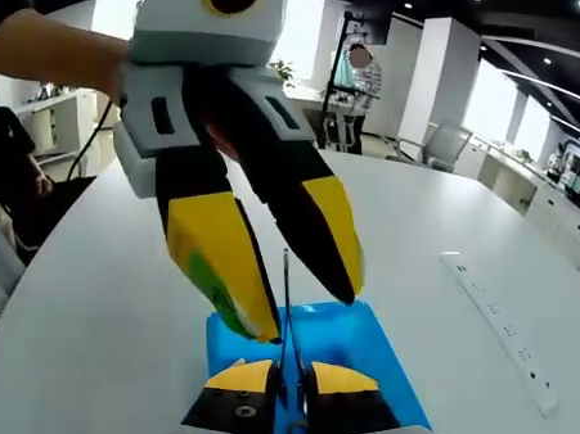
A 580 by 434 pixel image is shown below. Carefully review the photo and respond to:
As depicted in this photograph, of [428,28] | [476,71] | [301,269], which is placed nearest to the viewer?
[301,269]

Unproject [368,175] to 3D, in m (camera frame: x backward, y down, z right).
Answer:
(-0.616, -0.100, 0.183)

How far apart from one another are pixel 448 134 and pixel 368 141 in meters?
2.00

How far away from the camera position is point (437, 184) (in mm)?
690

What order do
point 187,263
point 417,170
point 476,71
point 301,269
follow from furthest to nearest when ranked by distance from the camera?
point 476,71 > point 417,170 > point 301,269 > point 187,263

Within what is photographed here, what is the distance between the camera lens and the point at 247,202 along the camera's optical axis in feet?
1.34

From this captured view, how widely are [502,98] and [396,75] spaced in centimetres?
230.0

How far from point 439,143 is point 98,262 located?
2568 mm

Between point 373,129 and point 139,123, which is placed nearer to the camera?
point 139,123

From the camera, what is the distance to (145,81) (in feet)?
0.32

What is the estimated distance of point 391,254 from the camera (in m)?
0.35

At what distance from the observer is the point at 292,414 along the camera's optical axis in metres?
0.15

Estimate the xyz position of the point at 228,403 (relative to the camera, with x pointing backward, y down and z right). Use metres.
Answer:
(-0.067, 0.057, -0.019)

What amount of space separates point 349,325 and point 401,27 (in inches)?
195.52

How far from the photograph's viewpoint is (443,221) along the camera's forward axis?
47.8cm

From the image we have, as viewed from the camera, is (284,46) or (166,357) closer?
(166,357)

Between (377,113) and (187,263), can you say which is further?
(377,113)

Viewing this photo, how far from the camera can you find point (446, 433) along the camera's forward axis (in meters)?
0.14

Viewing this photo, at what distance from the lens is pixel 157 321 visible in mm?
206

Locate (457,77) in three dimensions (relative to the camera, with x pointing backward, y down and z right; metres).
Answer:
(-3.211, -2.219, 2.536)

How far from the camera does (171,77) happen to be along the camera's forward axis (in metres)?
0.10

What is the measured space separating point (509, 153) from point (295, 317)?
17.630 ft
